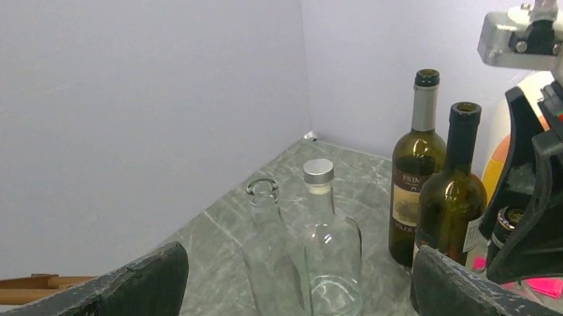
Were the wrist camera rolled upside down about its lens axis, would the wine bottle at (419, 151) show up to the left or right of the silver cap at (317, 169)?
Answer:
left
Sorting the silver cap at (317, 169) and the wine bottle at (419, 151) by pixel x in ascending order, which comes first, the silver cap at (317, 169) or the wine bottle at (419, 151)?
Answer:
the silver cap
